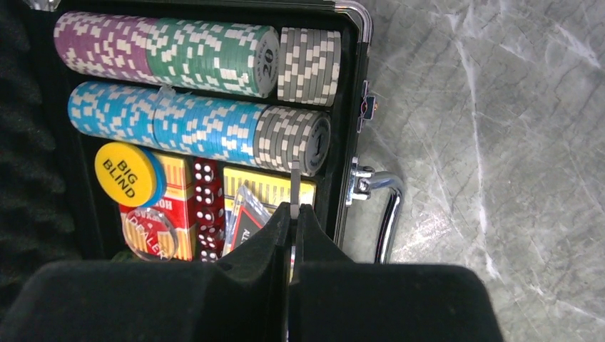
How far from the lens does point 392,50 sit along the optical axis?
184 millimetres

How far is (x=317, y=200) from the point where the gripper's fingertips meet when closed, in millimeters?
55

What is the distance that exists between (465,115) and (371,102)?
0.063m

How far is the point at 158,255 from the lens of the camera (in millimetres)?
256

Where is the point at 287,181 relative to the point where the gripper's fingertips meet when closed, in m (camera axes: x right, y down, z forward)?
(-0.008, -0.011, 0.053)

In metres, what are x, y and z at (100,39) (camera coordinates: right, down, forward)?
(-0.123, -0.077, 0.181)

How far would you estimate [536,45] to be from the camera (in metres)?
0.164

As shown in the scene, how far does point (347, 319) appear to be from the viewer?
0.097 feet

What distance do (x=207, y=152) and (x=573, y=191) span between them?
0.732 ft

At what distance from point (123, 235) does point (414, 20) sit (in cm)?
27.7

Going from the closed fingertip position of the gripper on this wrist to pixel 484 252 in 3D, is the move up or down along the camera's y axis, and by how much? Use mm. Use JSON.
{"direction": "down", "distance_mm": 39}

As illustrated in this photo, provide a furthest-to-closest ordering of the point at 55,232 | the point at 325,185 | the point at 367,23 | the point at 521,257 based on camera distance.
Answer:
the point at 55,232, the point at 521,257, the point at 325,185, the point at 367,23

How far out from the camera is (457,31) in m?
0.172

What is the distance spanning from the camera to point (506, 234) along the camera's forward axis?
0.204m

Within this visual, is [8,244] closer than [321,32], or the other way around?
[321,32]

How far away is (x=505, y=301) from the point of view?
0.220 metres

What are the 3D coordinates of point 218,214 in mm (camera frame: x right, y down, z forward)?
(-68, 35, 236)

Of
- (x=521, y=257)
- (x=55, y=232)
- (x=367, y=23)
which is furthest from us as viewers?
(x=55, y=232)

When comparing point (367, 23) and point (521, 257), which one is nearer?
point (367, 23)

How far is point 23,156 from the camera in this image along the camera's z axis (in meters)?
0.210

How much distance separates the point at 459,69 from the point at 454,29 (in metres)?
0.022

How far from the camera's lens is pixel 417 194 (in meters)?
0.211

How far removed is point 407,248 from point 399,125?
0.092 metres

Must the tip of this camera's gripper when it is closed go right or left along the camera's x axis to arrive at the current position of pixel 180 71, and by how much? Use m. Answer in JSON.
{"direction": "left", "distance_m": 0.067}

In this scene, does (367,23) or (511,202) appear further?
(511,202)

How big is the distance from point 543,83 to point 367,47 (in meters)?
0.102

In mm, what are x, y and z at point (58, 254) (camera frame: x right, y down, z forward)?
(-201, 68, 246)
